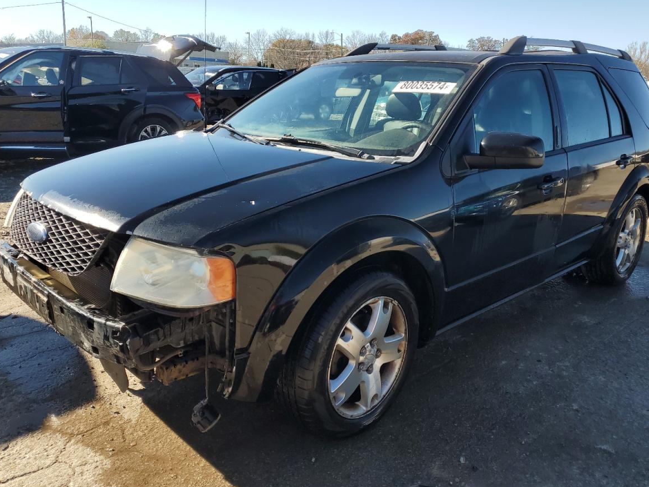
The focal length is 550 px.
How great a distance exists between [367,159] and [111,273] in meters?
1.30

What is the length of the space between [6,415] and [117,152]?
1417 millimetres

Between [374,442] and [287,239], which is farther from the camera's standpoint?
[374,442]

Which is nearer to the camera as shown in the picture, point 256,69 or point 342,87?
point 342,87

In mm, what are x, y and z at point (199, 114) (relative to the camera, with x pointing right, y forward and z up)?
(-2034, 9033, 2104)

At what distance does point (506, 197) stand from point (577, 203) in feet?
2.90

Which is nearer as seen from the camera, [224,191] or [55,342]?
[224,191]

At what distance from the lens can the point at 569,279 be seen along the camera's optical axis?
480cm

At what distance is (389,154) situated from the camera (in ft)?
9.19

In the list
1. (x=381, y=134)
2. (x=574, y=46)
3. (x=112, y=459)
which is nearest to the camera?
(x=112, y=459)

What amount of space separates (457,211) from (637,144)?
227 centimetres

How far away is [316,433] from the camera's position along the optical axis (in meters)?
2.50

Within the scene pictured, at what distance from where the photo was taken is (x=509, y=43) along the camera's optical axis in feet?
10.9

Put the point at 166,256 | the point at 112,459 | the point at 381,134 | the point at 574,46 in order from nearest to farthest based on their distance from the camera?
the point at 166,256 < the point at 112,459 < the point at 381,134 < the point at 574,46

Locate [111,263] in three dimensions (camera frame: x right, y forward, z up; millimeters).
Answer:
(-830, 2177, -77)

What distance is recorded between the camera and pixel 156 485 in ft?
7.70

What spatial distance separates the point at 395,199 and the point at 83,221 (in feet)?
4.35

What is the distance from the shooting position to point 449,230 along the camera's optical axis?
277 centimetres

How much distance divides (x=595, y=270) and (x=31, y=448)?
4.07 metres

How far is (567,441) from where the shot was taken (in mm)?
2675

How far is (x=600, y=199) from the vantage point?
152 inches

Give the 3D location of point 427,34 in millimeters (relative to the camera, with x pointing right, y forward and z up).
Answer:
(6738, 36118, 13714)

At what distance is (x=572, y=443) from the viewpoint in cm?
266
